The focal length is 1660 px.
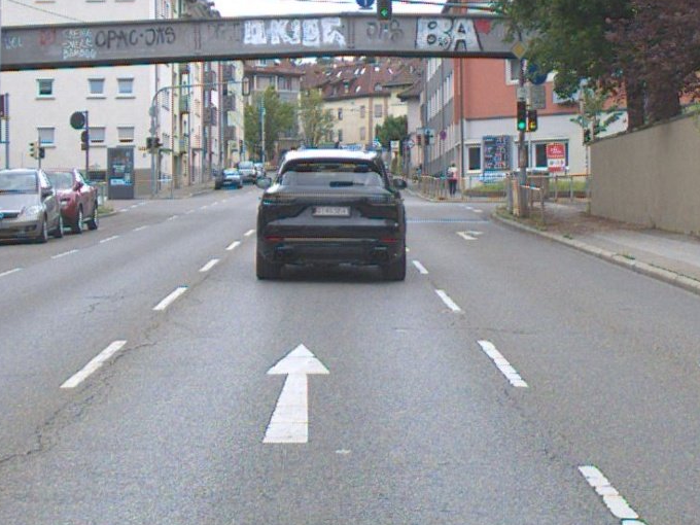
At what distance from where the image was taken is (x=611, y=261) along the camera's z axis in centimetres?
2608

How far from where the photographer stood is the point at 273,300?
18696 mm

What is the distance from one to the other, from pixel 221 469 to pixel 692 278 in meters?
13.5

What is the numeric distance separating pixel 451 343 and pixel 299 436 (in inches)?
194

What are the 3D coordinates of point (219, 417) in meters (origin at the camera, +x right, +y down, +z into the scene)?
(-0.79, 0.89, 10.17)

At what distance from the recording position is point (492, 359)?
13.1 meters

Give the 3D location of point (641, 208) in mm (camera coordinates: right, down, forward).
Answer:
(6345, -1123, 36062)

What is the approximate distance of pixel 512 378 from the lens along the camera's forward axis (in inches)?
468

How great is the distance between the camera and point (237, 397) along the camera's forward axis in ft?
36.5

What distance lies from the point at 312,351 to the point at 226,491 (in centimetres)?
571

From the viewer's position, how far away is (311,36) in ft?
177

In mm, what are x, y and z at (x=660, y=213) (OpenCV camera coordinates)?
(6346, -957, 33896)

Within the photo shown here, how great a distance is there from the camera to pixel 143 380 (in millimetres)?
12138

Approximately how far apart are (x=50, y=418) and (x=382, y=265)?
11202mm

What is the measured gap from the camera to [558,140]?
7610 cm

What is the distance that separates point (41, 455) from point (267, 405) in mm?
2168

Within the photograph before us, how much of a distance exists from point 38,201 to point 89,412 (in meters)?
26.1

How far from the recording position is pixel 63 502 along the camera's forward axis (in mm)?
7814
